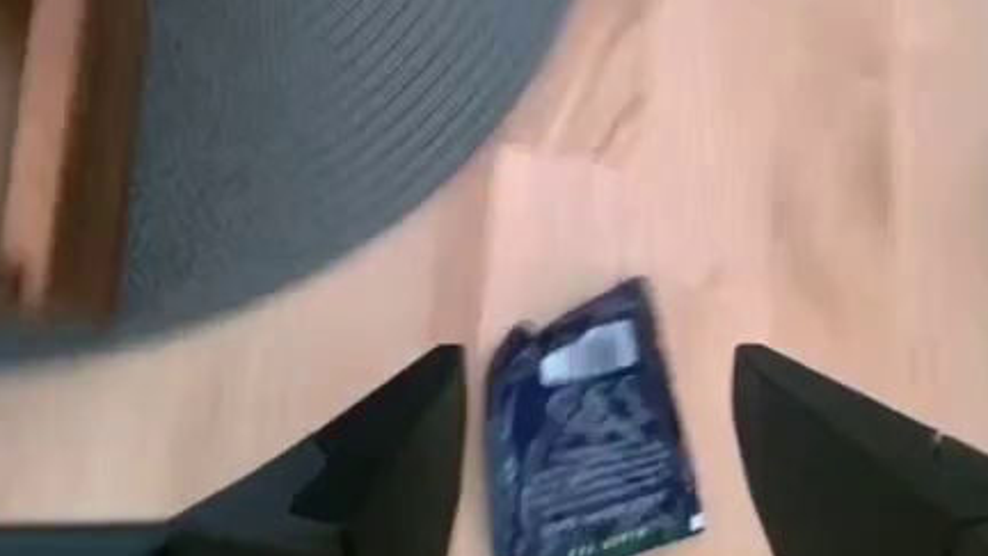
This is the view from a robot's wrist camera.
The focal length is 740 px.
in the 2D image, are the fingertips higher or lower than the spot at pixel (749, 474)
Higher
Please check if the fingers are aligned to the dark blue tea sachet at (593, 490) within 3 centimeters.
No
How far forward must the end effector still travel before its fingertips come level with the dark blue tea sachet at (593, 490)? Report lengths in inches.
Around 2.7 inches
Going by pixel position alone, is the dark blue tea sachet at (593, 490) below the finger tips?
Yes
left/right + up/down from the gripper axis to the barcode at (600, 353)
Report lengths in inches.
0.3 inches to the right, then 1.6 inches down
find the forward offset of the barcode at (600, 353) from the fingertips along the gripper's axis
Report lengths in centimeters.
Around 8.5 centimeters
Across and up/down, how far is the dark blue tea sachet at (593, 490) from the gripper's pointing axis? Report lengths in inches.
0.2 inches to the right, then 2.8 inches down
